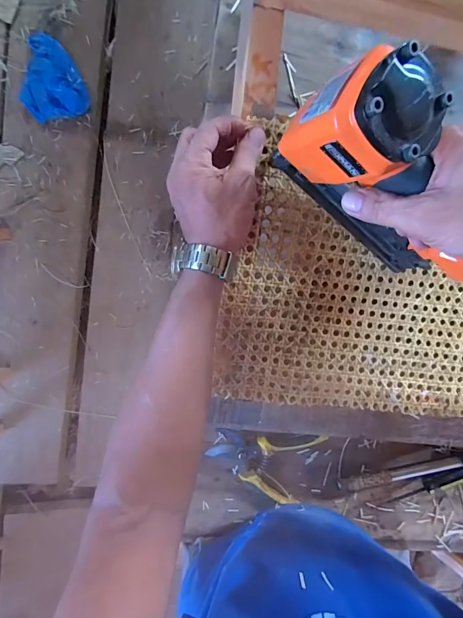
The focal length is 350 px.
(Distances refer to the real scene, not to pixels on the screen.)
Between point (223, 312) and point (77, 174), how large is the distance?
3.297 feet

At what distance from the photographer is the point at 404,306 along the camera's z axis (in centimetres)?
42.2

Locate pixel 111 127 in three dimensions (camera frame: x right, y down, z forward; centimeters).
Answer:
(-38.0, -57.4, 111.4)

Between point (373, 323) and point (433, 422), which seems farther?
point (433, 422)

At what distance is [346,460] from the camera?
0.58 meters

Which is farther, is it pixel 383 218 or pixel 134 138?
pixel 134 138

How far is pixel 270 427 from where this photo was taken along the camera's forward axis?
0.47 meters

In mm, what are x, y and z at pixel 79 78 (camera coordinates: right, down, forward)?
(-467, -706, 1079)

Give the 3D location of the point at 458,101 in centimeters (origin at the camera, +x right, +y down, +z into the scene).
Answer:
(32.2, -29.6, 50.1)

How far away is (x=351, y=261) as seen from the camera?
0.40m

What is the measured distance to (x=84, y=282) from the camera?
1.23 m

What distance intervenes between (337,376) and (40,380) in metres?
1.15

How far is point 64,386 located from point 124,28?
1.17m

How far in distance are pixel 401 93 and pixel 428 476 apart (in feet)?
2.06

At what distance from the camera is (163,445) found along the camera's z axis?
29.4 cm

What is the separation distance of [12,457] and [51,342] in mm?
445

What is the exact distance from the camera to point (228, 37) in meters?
0.45

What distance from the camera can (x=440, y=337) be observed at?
0.44m

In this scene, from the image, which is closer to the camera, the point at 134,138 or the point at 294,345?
the point at 294,345

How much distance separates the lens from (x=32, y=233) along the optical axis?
115.2cm

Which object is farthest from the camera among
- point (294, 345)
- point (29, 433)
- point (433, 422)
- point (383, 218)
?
point (29, 433)

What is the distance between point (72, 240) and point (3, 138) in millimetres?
362

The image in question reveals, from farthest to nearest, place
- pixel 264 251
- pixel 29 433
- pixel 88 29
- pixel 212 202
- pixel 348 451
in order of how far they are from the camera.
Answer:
pixel 29 433
pixel 88 29
pixel 348 451
pixel 264 251
pixel 212 202
